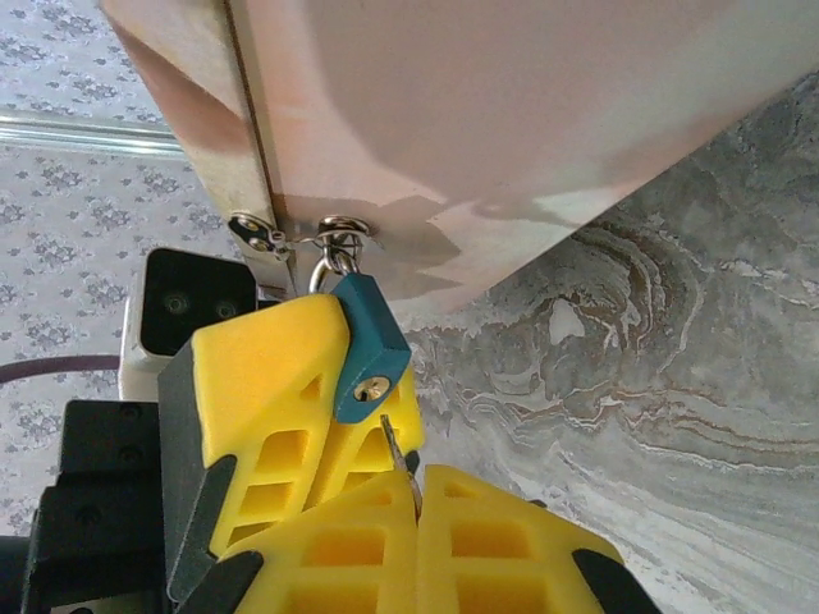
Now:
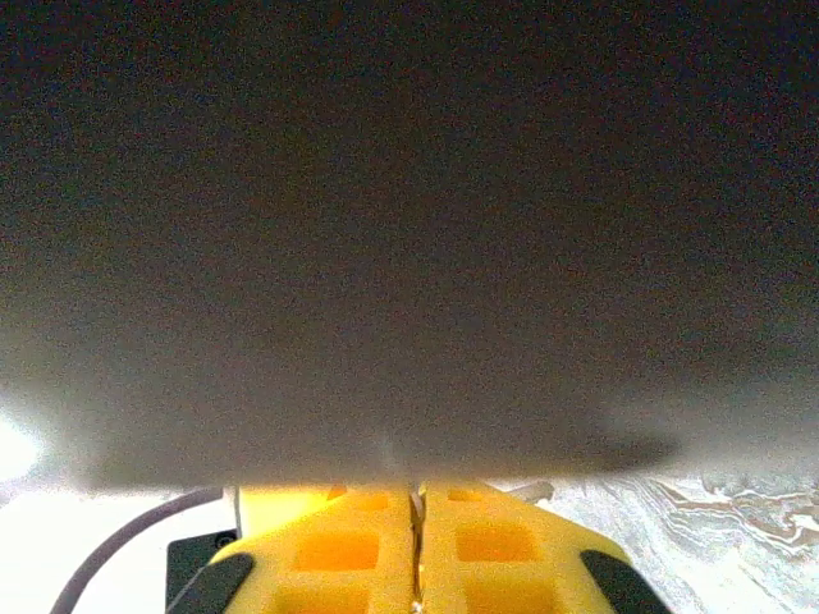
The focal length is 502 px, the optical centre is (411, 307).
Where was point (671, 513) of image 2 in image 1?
[516, 427]
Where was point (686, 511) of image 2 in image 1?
[528, 421]
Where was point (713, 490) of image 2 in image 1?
[551, 397]
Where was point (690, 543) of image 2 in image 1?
[526, 447]
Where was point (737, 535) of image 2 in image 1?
[561, 428]
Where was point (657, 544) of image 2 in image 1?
[499, 459]
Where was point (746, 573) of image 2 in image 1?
[561, 457]
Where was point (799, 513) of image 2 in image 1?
[603, 395]
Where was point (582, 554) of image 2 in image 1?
on the gripper
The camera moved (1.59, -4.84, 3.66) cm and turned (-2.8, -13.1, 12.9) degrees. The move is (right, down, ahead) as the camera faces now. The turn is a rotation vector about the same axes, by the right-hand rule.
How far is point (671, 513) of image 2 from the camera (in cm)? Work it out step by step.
Same point in image 1: (516, 427)
Lens distortion: small
Corrected for the turn = (516, 427) rotated by (2.8, 13.1, -12.9) degrees = (666, 369)
Parallax in y = 369 − 513 = -144 px
Pixels from centre = 369 − 307 = 62 px
Depth = (focal length × move down − pixels from centre × move ahead) ÷ parallax = (502 × (-4.84) − 62 × 3.66) ÷ (-144) = (-2429.68 − 226.92) ÷ (-144) = -2656.6 ÷ (-144) = 18.4 cm
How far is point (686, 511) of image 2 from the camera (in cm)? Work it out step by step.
Same point in image 1: (528, 421)
Lens distortion: small
Corrected for the turn = (528, 421) rotated by (2.8, 13.1, -12.9) degrees = (678, 360)
Parallax in y = 360 − 511 = -151 px
Pixels from centre = 360 − 307 = 53 px
Depth = (focal length × move down − pixels from centre × move ahead) ÷ parallax = (502 × (-4.84) − 53 × 3.66) ÷ (-151) = (-2429.68 − 193.98) ÷ (-151) = -2623.66 ÷ (-151) = 17.4 cm
